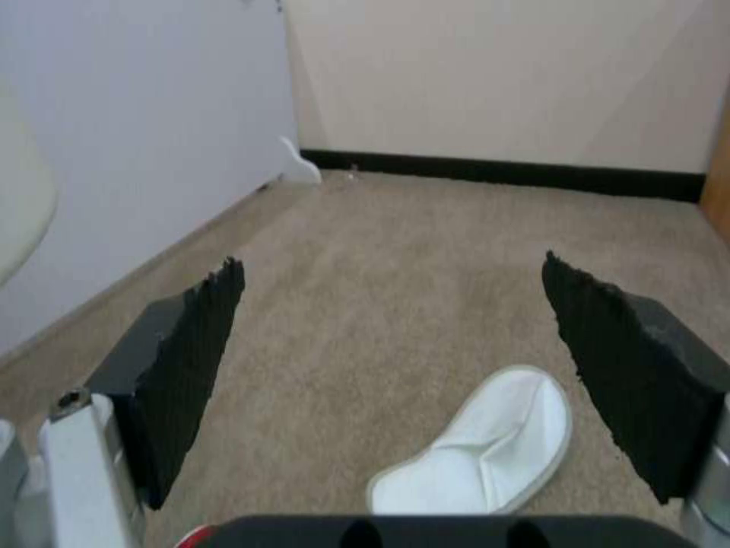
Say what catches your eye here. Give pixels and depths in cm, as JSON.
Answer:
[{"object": "carpet", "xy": [395, 250], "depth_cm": 80.3}, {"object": "white slipper", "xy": [487, 448], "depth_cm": 39.4}]

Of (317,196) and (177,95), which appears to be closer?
(177,95)

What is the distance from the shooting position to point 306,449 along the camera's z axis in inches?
17.67

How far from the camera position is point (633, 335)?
0.086m

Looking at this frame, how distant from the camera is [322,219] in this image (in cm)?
95.4

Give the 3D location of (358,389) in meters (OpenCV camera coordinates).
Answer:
(-0.008, 0.120, 0.516)

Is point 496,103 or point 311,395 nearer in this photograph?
point 311,395

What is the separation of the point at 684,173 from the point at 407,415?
862mm

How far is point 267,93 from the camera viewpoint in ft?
3.605

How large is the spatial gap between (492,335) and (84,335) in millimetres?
695

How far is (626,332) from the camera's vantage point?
88mm

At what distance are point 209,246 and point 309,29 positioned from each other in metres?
0.601

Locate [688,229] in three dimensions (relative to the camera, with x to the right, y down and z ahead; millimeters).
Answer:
(684, -71, 774)

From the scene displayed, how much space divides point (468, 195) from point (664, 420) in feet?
3.164

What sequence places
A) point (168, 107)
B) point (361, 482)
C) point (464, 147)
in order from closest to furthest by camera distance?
point (361, 482)
point (168, 107)
point (464, 147)

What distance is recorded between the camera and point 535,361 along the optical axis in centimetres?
52.8

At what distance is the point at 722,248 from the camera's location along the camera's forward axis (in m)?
0.711

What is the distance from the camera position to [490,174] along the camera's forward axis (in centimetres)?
104.5
